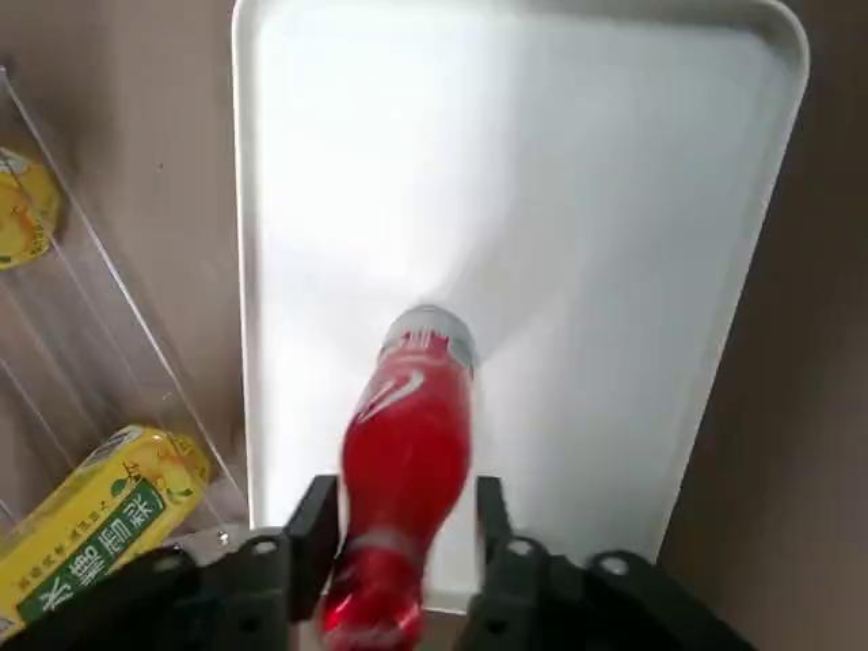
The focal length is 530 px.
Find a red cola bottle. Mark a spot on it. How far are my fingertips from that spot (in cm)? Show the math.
Where the fingertips would meet: at (408, 503), depth ~ 15.6 cm
Red cola bottle: at (408, 434), depth ~ 17.2 cm
Forward = object depth - fingertip depth = 17.2 - 15.6 = 1.6 cm
Right of the fingertips ~ -0.1 cm
Down from the fingertips ~ -1.7 cm
Distance = sqrt(forward**2 + right**2 + down**2) = sqrt(1.6**2 + (-0.1)**2 + (-1.7)**2) = 2.3 cm
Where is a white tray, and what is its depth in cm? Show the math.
Location: (610, 204)
Edges: (242, 280), (743, 280)
Span in the image = 743 - 242 = 501 px
Physical span ~ 27.5 cm
Distance from the camera = focal length * physical span / span in the image = 530 * 27.5 / 501 = 29.1 cm
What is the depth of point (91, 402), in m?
0.344
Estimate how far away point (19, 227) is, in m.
0.273
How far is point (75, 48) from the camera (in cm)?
26.8
